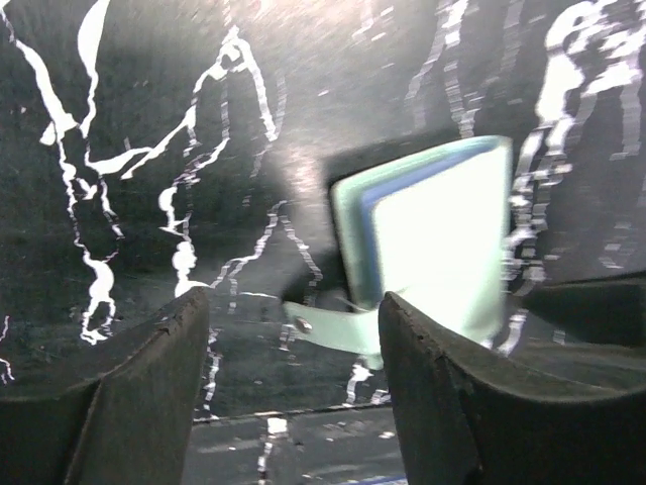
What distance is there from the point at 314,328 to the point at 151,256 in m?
0.08

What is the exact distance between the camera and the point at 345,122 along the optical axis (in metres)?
0.18

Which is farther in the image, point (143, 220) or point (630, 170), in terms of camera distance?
point (630, 170)

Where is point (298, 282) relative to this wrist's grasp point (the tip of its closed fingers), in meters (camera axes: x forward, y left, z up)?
(0.053, 0.001, 0.001)

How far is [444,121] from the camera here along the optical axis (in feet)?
0.64

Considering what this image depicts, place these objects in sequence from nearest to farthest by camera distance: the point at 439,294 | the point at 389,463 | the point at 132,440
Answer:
the point at 132,440
the point at 439,294
the point at 389,463

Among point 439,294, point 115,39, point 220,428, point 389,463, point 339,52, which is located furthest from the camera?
point 389,463

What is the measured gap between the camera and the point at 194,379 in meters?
0.13

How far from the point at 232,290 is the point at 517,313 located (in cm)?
17.0

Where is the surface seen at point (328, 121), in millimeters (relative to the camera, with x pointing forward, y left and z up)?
(176, -2, 48)

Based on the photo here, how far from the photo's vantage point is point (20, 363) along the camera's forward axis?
0.568 ft

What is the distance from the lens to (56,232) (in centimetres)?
15.8

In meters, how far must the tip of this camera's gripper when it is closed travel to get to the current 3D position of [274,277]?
0.05

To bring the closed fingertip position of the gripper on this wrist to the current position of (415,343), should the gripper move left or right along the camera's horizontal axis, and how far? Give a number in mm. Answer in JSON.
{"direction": "right", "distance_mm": 33}

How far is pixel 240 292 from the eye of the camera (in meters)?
0.19

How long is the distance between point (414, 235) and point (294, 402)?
115 millimetres

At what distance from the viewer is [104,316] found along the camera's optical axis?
0.18 meters

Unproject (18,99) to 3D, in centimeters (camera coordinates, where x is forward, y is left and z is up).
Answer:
(13.8, 10.1, 4.7)

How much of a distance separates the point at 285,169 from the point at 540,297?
157 mm

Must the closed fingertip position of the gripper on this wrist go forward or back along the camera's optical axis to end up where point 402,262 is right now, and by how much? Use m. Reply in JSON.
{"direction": "forward", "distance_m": 0.036}

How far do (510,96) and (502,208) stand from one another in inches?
1.98

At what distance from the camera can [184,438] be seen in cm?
11.8

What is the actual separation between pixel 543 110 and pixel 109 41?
0.19 meters

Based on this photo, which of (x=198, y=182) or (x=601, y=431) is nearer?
(x=601, y=431)

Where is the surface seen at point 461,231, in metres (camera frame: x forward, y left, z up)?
(0.197, -0.061, 0.005)

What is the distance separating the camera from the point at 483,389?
0.07 meters

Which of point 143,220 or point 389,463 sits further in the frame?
point 389,463
